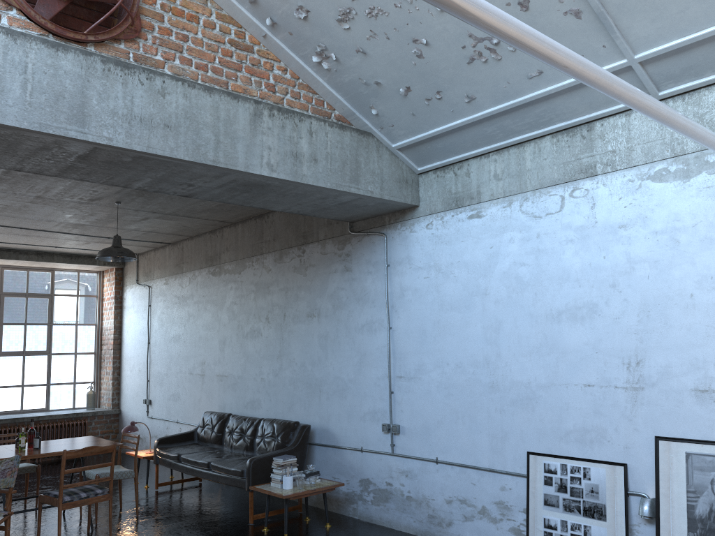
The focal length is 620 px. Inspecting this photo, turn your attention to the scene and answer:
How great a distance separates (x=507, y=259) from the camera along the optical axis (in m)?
5.75

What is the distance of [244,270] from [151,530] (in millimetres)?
3793

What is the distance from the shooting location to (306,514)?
7032 millimetres

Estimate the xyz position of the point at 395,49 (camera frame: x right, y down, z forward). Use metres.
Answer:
(0.32, -1.84, 5.20)

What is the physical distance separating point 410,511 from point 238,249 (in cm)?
473

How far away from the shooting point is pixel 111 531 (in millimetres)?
6498

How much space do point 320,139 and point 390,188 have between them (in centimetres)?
97

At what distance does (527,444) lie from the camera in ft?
17.9

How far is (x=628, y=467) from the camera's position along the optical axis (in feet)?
15.7

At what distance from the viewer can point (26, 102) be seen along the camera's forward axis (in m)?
4.13

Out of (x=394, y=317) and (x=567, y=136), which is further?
(x=394, y=317)

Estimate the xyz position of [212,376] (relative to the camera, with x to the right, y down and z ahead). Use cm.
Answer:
(-228, 171, 974)

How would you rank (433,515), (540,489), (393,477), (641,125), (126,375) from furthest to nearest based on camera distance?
(126,375) → (393,477) → (433,515) → (540,489) → (641,125)

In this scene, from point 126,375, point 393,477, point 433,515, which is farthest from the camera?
point 126,375

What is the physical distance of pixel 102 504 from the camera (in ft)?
26.2

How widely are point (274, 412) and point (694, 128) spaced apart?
6.42m

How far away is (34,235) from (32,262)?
1.82 metres

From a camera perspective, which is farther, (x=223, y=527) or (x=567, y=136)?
(x=223, y=527)

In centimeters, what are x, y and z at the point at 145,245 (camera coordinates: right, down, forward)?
(-389, -42, 1135)

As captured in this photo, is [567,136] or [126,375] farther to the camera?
[126,375]

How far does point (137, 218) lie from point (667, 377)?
7.30 meters

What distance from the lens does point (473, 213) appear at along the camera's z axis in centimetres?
610

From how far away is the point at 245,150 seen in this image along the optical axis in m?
5.24
